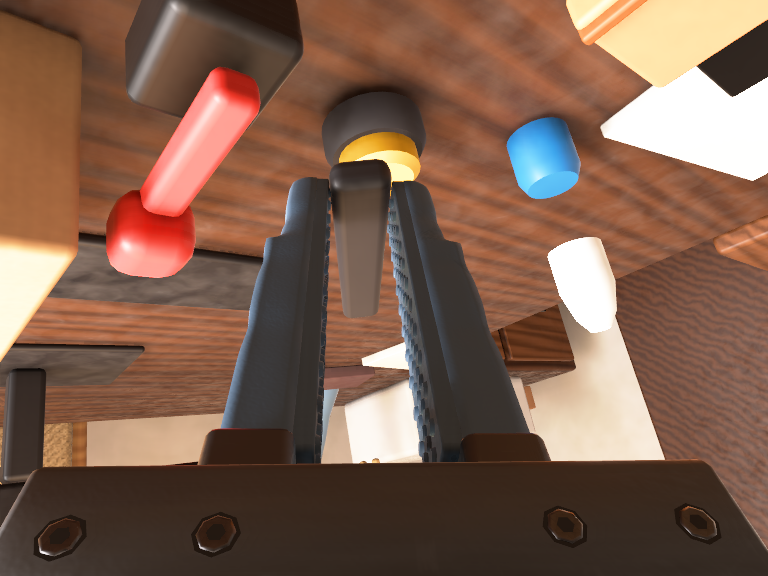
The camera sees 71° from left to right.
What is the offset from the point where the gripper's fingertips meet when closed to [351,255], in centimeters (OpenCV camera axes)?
(-0.4, 1.4, 2.8)

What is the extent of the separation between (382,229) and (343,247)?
0.056 ft

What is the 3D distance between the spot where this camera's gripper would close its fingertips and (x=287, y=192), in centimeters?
49.7

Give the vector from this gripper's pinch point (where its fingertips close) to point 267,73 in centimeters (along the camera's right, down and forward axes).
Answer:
(-6.1, -10.1, 15.3)

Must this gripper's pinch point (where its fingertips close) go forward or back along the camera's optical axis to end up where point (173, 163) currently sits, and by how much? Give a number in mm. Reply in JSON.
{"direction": "forward", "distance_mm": 161}

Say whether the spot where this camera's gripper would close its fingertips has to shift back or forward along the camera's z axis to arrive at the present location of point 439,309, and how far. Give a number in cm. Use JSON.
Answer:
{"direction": "back", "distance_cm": 5.9}

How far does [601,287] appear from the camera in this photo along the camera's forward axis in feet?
1.741

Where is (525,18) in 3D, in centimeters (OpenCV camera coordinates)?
(12.0, -22.9, 45.8)

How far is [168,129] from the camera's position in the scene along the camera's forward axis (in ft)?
1.659

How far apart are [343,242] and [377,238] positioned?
0.012m

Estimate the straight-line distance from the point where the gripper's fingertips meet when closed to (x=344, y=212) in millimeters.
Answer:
6

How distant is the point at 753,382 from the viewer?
2.121 m

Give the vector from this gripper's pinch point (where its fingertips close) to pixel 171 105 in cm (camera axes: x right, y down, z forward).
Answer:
(-12.2, -8.6, 16.3)

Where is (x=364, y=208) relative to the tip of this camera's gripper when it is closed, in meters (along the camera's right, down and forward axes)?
(0.002, 0.002, -0.004)

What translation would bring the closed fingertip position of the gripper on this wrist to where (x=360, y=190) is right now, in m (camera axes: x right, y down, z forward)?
(0.001, -0.002, -0.014)

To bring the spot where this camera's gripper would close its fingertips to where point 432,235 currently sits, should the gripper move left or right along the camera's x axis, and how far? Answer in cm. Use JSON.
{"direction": "right", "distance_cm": 2.0}

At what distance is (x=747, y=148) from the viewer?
712mm

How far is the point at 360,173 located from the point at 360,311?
0.383 ft

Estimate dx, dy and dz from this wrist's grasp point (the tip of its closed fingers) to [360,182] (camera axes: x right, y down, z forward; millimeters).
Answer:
(1, -4, -15)

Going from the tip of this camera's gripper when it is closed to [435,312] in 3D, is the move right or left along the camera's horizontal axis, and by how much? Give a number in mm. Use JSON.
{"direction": "right", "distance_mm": 18}
